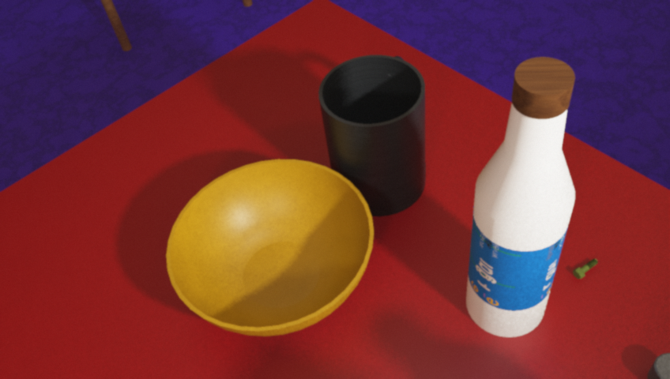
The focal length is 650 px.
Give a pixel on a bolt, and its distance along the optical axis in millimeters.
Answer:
(585, 268), 517 millimeters

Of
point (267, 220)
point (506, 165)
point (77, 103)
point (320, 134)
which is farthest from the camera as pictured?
point (77, 103)

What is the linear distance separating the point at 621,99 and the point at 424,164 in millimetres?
1162

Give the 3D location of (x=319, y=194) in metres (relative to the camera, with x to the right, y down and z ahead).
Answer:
(-0.013, 0.004, 0.562)

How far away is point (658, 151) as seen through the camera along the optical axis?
1.436 meters

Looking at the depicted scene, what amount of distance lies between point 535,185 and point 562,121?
43mm

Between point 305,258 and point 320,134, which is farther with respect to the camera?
point 320,134

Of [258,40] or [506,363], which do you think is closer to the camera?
[506,363]

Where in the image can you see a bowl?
[270,247]

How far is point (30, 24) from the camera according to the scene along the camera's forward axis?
6.682ft

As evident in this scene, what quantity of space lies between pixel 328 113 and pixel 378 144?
4.7 centimetres

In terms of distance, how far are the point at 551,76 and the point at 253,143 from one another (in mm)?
375

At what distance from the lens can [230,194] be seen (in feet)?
1.847

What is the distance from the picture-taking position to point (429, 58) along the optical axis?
711mm

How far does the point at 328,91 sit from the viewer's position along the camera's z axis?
1.789 ft

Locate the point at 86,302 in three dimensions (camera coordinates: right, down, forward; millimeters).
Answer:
(-212, 96, 557)

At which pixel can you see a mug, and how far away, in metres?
(377, 147), 0.512 metres

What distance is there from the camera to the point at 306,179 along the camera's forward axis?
56.2 centimetres

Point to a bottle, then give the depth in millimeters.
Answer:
[522, 205], 382 millimeters

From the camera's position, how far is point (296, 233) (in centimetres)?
57.2

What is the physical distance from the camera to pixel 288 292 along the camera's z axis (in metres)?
0.536
